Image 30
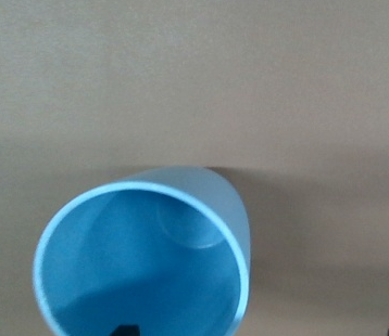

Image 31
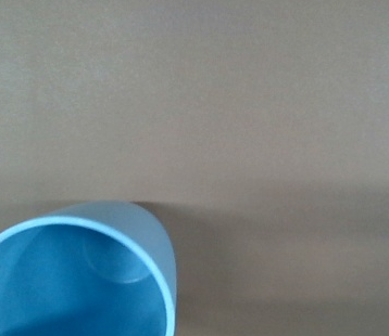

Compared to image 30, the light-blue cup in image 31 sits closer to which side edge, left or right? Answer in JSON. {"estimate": "left"}
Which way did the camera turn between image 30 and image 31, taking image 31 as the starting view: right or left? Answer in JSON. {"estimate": "left"}
